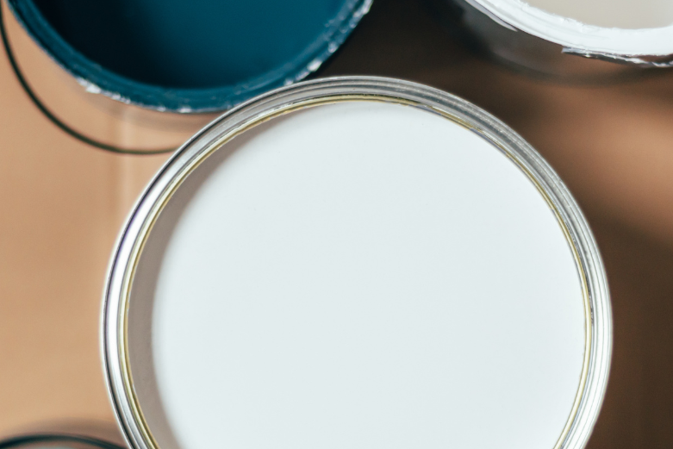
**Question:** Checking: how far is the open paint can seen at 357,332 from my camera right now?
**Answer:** ~44.9 cm

